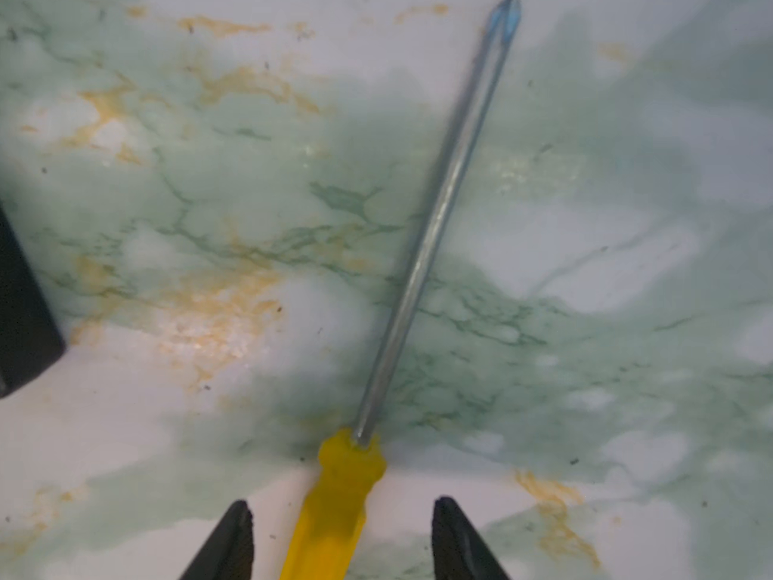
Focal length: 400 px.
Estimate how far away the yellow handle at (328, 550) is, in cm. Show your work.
True size ≈ 1.6 cm
Endpoints: (291, 539), (351, 558)
Apparent size = √((351 − 291)² + (558 − 539)²) = 63 px
Depth = focal length × true size / apparent size = 400 × 1.6 / 63 = 10.2 cm
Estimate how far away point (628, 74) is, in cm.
8.1
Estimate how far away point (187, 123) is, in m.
0.087
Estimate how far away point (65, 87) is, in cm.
8.6
